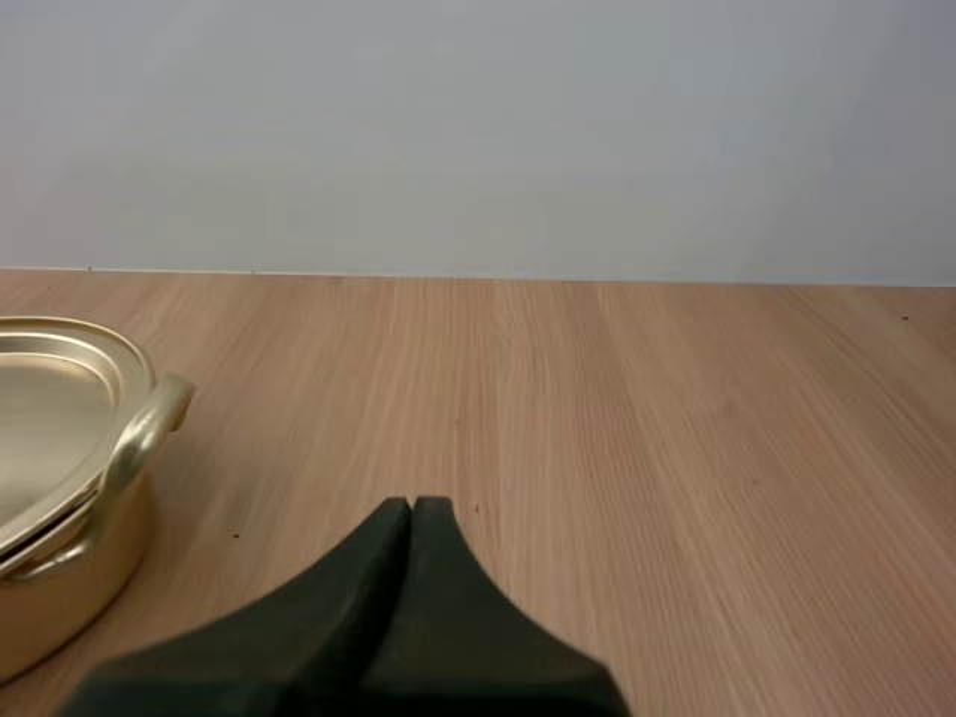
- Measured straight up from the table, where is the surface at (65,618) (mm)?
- roughly 21 mm
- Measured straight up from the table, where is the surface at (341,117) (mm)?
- roughly 127 mm
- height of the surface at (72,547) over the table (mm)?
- roughly 56 mm
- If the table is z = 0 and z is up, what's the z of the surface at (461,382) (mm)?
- roughly 0 mm
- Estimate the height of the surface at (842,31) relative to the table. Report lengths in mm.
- roughly 190 mm
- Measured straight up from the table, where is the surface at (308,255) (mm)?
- roughly 18 mm
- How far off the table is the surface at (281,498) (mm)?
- roughly 0 mm
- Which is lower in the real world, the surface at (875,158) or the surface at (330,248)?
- the surface at (330,248)
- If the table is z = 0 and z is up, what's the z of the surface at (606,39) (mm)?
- roughly 182 mm
